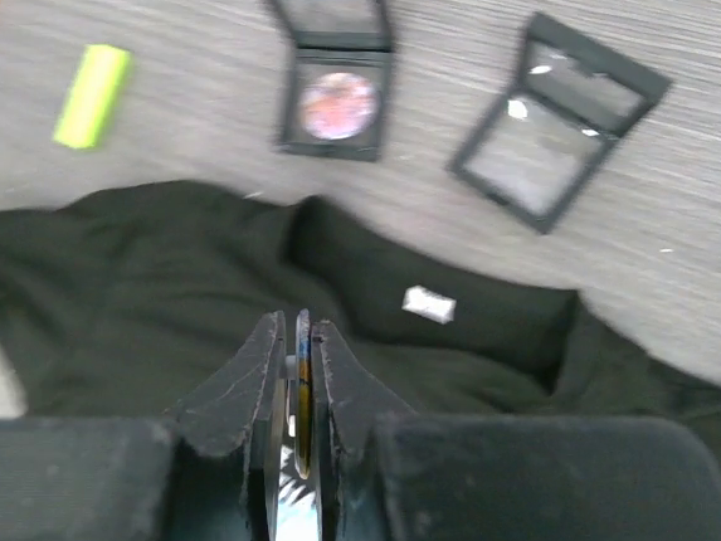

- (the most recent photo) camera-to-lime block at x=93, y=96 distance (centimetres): 37.1
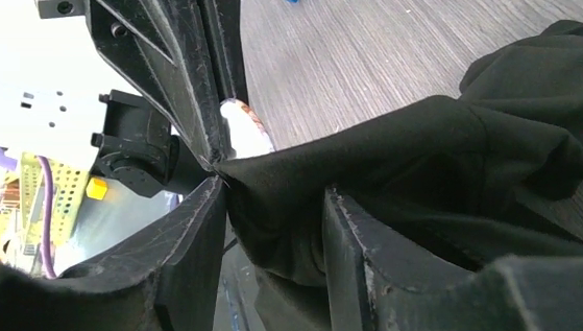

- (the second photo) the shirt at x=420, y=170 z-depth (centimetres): 15.0
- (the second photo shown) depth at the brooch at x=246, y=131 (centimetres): 13.8
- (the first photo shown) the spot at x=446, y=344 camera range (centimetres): 32.6
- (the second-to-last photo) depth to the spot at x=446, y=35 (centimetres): 34.2
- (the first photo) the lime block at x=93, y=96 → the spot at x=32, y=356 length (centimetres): 18.9
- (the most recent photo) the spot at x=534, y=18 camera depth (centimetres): 29.0
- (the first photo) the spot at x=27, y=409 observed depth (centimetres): 35.8
